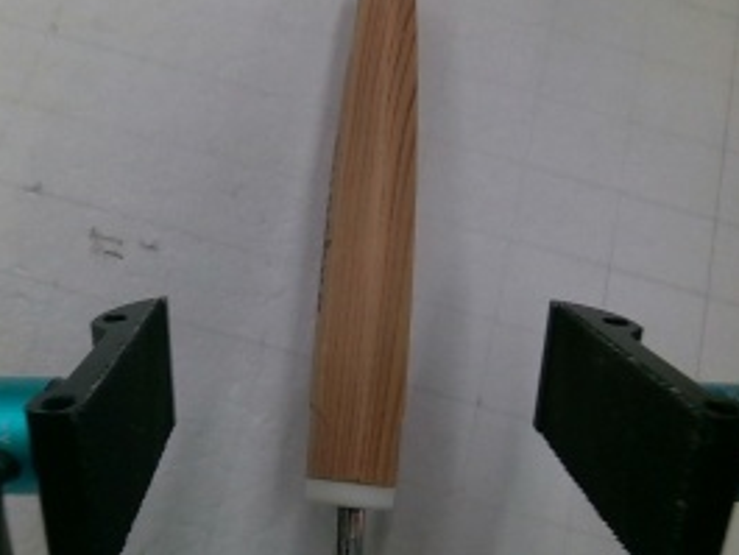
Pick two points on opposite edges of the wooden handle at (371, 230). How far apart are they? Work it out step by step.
Actual size ≈ 1.7 cm
Endpoints: (326, 228), (412, 233)
Size in pixels = √((412 − 326)² + (233 − 228)²) = 86 px
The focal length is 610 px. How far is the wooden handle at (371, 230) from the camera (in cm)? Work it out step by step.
Depth = focal length × actual size / size in pixels = 610 × 1.7 / 86 = 12.1 cm
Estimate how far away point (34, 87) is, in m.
0.144
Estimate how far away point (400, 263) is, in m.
0.117
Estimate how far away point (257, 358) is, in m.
0.132
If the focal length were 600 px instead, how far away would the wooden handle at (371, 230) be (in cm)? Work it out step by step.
Depth = focal length × actual size / size in pixels = 600 × 1.7 / 86 = 11.9 cm
